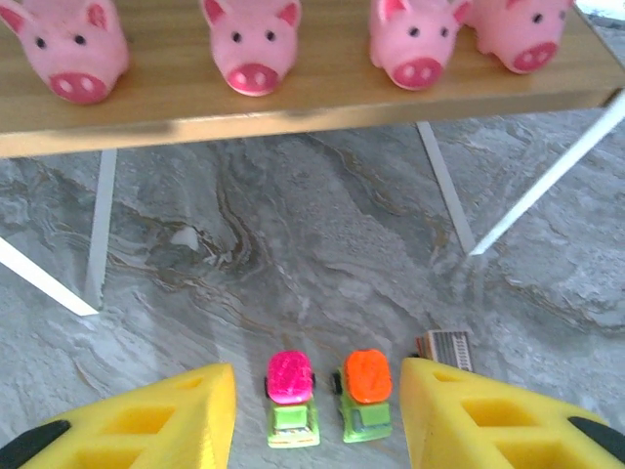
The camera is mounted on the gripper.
**Question:** The magenta-topped green plastic truck near x=290, y=399: lateral and vertical shift needed to align the TCP? Report lengths in centimetres. Number only. Positive means left and down.
**Answer:** [+1.4, +10.0]

**Question:** what depth is the orange-topped truck near x=366, y=396 at
Report lengths in centimetres. Number only.
**Answer:** 21.4

**Question:** What's the approach-axis offset to the magenta-topped green plastic truck near x=290, y=399 from the fingertips? Report lengths in centimetres. Number only.
**Answer:** 8.3

**Question:** Estimate the vertical offset, in the end effector's frame, from the end-effector axis to the orange-topped truck near x=366, y=396. Report lengths in centimetres. Number only. Use signs: + is down.
**Answer:** +10.1

**Question:** What's the horizontal offset of the orange-topped truck near x=366, y=396 from the tool tip in this view? Report lengths in centimetres. Number only. Use signs: + is left.
**Answer:** -2.9

